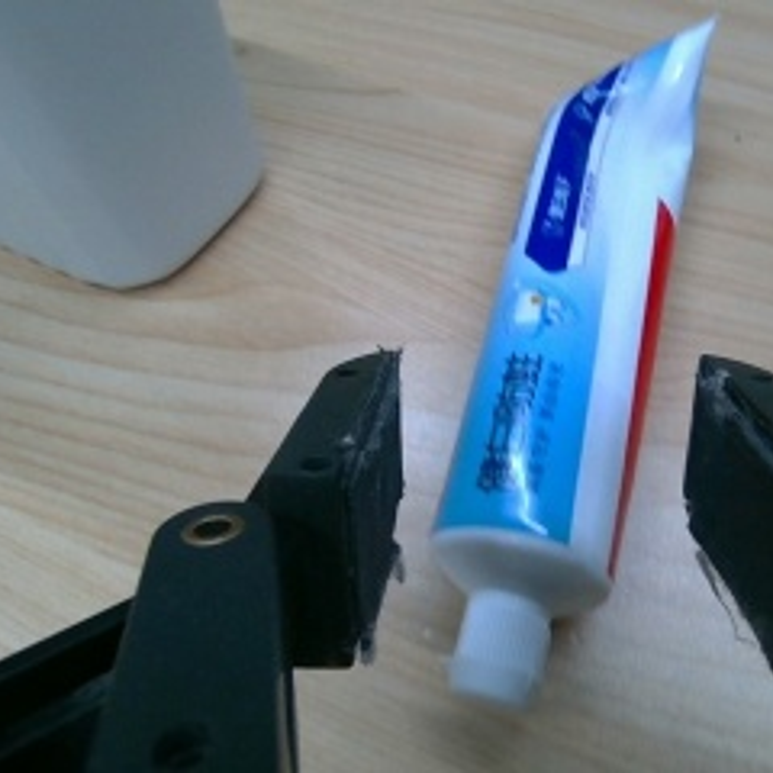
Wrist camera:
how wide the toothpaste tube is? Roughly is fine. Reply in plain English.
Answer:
roughly 4cm
